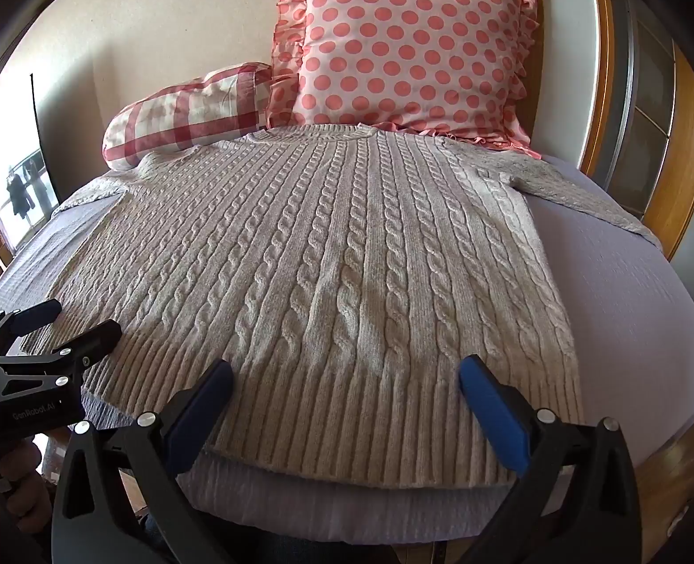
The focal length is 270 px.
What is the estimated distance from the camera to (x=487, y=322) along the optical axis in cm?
13.0

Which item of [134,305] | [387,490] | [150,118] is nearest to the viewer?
[387,490]

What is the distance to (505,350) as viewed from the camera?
0.118m

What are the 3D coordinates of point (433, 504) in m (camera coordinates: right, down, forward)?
(0.034, 0.087, 0.076)

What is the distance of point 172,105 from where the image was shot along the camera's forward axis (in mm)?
355

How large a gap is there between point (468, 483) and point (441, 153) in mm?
343

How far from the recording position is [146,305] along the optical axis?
5.29 inches

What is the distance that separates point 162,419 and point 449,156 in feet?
1.180

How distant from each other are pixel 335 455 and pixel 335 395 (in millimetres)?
26

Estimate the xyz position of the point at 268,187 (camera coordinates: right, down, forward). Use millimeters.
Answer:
(-72, -87, 232)

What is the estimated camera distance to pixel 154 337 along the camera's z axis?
11.9 cm

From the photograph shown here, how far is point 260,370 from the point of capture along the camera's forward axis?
11.3cm

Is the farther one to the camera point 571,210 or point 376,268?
point 571,210

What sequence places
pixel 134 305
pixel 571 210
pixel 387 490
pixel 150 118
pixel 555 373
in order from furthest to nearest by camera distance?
pixel 150 118
pixel 571 210
pixel 134 305
pixel 555 373
pixel 387 490

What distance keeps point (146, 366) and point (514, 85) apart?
0.694m

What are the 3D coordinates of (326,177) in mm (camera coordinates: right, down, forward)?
(-19, -99, 244)

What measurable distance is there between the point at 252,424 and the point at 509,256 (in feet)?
0.609

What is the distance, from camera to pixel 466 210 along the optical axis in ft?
0.668

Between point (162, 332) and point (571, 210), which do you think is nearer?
point (162, 332)

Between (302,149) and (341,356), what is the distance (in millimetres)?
284

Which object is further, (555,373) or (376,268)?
(376,268)

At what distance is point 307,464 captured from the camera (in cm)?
8.6

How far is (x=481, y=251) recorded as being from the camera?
0.169 meters
